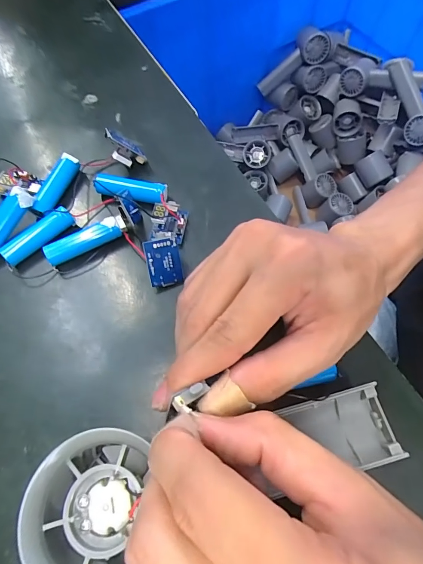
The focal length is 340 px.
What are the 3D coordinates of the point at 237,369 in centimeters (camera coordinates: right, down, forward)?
(1.1, 3.6, 14.3)

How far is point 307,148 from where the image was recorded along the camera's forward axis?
758 mm

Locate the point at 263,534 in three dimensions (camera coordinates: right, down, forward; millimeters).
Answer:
(12, 58, 80)

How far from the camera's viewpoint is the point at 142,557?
3.56 inches

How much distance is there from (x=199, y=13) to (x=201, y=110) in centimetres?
22.9

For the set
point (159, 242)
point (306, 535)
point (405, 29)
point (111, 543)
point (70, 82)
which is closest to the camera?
point (306, 535)

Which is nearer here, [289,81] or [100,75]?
[100,75]

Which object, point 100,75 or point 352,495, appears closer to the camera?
point 352,495

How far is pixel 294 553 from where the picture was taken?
0.076 metres

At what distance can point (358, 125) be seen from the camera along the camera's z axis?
2.307 ft

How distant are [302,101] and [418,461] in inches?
29.01

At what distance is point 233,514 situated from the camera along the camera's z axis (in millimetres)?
84

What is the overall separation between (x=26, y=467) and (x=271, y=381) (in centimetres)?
14.3

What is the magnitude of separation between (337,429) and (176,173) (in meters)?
0.204

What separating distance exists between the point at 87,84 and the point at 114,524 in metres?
0.323

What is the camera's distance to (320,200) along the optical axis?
29.14 inches

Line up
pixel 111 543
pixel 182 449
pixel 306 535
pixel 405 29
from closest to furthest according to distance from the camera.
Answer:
pixel 306 535 < pixel 182 449 < pixel 111 543 < pixel 405 29

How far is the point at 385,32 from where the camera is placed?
2.169ft

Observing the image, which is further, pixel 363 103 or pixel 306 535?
pixel 363 103

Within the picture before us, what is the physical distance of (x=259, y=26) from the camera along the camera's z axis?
64.5 cm

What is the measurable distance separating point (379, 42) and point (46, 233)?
0.756 metres

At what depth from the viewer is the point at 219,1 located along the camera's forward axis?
56.1cm

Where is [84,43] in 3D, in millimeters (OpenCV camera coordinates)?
(-119, -222, 321)
